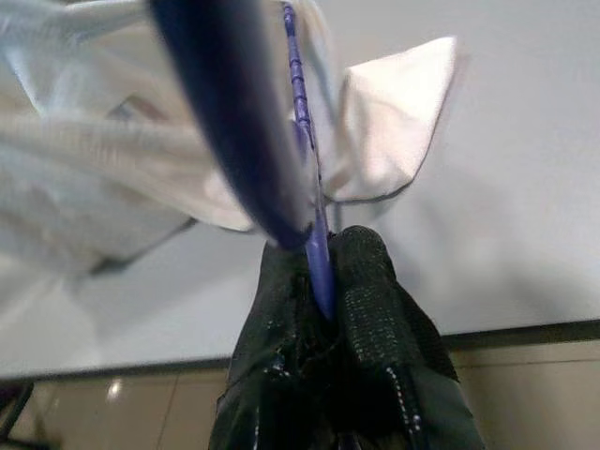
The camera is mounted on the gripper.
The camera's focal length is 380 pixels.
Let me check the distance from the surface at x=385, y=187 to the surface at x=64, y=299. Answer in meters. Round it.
0.25 meters
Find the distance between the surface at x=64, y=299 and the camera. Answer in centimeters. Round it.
28 centimeters
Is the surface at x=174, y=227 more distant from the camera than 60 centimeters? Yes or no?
no
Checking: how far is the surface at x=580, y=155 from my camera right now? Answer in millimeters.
174 millimeters
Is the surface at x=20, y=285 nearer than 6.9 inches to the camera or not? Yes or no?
no
